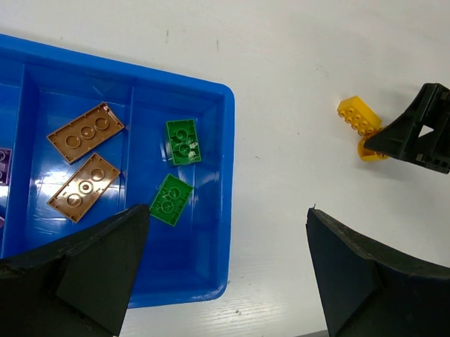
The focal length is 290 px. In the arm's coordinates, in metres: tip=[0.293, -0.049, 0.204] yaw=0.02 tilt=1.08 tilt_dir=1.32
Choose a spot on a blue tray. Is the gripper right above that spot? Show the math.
Blue tray: pixel (50, 84)
Where the gripper would land: (158, 215)
Offset right in the picture ~ -0.105 m
Offset up in the picture ~ 0.116 m
Picture right, in the arm's axes = (cos(yaw), sin(yaw)) = (cos(0.02), sin(0.02)) = (1.000, 0.020)
Picture up, in the arm's axes = (-sin(yaw), cos(yaw)) = (-0.020, 1.000)
Move = offset right * picture right + offset up * picture up = -0.105 * (1.000, 0.020) + 0.116 * (-0.020, 1.000) = (-0.107, 0.114) m
Goal = tip + move = (0.293, -0.049) + (-0.107, 0.114) = (0.186, 0.065) m
Distance to move = sqrt((-0.107)**2 + 0.114**2) = 0.156 m
Lined up (within 0.02 m)? 0.156 >= 0.02, so no
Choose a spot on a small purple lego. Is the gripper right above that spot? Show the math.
Small purple lego: pixel (5, 154)
Where the gripper would land: (158, 215)
Offset right in the picture ~ -0.134 m
Offset up in the picture ~ 0.052 m
Picture right, in the arm's axes = (cos(yaw), sin(yaw)) = (cos(0.02), sin(0.02)) = (1.000, 0.020)
Picture up, in the arm's axes = (-sin(yaw), cos(yaw)) = (-0.020, 1.000)
Move = offset right * picture right + offset up * picture up = -0.134 * (1.000, 0.020) + 0.052 * (-0.020, 1.000) = (-0.135, 0.049) m
Goal = tip + move = (0.293, -0.049) + (-0.135, 0.049) = (0.158, 0.000) m
Distance to move = sqrt((-0.135)**2 + 0.049**2) = 0.144 m
Lined up (within 0.02 m)? 0.144 >= 0.02, so no
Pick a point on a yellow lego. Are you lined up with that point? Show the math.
Yellow lego: pixel (353, 110)
Where the gripper would land: (158, 215)
Offset right in the picture ~ 0.278 m
Offset up in the picture ~ 0.157 m
Picture right, in the arm's axes = (cos(yaw), sin(yaw)) = (cos(0.02), sin(0.02)) = (1.000, 0.020)
Picture up, in the arm's axes = (-sin(yaw), cos(yaw)) = (-0.020, 1.000)
Move = offset right * picture right + offset up * picture up = 0.278 * (1.000, 0.020) + 0.157 * (-0.020, 1.000) = (0.275, 0.163) m
Goal = tip + move = (0.293, -0.049) + (0.275, 0.163) = (0.568, 0.114) m
Distance to move = sqrt(0.275**2 + 0.163**2) = 0.320 m
Lined up (within 0.02 m)? 0.320 >= 0.02, so no
